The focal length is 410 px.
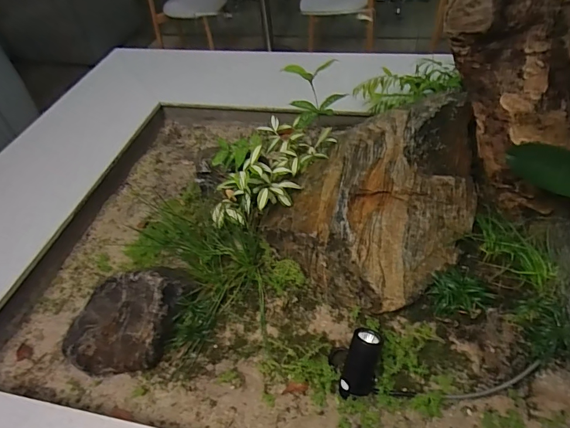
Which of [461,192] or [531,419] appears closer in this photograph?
[531,419]

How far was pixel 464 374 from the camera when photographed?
773 millimetres

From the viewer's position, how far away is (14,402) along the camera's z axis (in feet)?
2.472

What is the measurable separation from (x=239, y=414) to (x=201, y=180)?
2.103ft

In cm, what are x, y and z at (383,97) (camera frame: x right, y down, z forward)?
(29.2, -34.7, 120.9)

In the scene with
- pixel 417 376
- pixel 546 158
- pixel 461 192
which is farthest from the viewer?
pixel 461 192

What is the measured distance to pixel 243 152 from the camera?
1038mm

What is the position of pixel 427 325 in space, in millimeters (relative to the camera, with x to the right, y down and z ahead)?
(291, 226, 827)

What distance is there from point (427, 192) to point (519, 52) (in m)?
0.302

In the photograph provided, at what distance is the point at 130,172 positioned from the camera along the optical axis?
4.405 ft

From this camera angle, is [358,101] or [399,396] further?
[358,101]

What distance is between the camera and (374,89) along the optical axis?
124.6cm

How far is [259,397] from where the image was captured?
81.9 cm

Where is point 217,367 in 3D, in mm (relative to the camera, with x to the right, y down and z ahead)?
(-144, 326, 870)

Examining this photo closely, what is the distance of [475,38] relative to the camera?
72.5cm

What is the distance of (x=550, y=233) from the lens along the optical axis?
0.841m

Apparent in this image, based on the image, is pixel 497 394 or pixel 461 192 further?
pixel 461 192

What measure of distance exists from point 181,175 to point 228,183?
38.8 cm

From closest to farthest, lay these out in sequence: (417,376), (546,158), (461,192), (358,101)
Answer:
(546,158) → (417,376) → (461,192) → (358,101)

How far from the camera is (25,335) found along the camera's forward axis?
0.996 m

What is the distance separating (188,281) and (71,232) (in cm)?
43.9

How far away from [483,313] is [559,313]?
0.130m

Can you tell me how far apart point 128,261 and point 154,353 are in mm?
325
